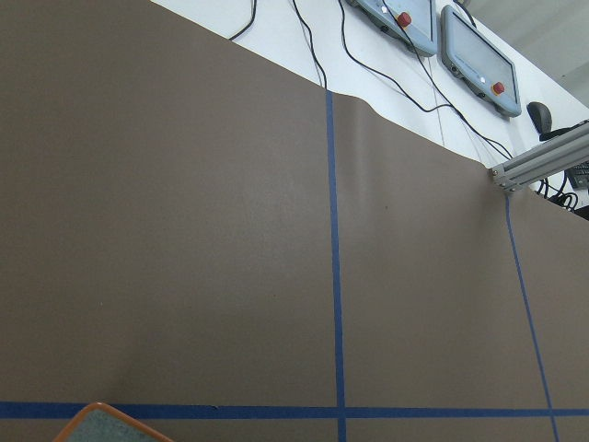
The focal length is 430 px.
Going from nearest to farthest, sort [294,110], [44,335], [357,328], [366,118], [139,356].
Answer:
[44,335] → [139,356] → [357,328] → [294,110] → [366,118]

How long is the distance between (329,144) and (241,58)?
0.146 metres

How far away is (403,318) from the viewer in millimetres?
512

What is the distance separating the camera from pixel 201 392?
347 millimetres

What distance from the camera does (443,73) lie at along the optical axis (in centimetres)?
103.5

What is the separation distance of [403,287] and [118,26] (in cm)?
42.7

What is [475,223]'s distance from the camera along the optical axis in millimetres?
678

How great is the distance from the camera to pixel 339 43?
82.6 centimetres

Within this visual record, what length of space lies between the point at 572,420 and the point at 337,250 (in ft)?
1.623

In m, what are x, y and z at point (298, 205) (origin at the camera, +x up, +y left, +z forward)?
(0.019, -0.005, 0.476)

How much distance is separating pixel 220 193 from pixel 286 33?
1.456 ft

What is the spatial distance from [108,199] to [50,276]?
0.078 m

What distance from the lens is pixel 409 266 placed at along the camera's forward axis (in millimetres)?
549

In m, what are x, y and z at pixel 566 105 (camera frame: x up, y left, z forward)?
(0.417, -0.967, 1.513)

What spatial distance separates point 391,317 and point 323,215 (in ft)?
0.474

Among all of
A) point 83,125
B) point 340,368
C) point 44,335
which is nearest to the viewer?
point 44,335

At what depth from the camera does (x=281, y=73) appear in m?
0.534

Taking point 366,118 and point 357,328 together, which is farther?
point 366,118

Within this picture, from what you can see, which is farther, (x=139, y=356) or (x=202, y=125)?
(x=202, y=125)

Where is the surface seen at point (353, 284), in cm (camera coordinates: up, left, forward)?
(-7.0, -6.7, 48.3)

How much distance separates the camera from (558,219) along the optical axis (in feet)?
2.845

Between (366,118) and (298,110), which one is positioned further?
(366,118)

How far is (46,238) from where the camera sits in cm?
32.0
